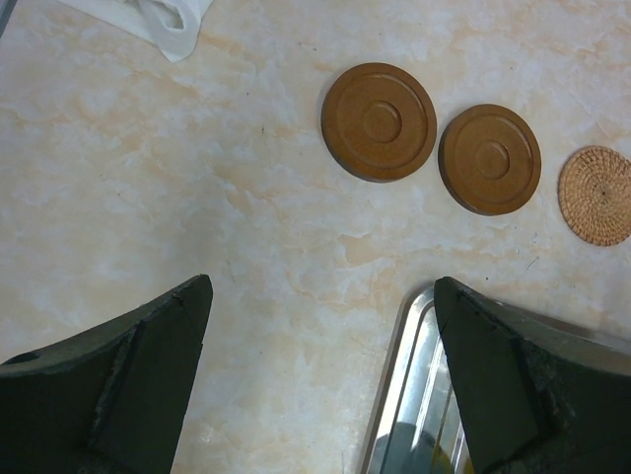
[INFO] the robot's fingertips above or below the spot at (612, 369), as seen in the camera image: above
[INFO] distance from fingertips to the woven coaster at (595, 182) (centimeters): 39.6
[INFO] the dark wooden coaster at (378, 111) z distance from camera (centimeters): 35.3
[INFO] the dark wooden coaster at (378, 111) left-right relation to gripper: right
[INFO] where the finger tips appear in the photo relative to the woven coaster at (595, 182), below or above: below
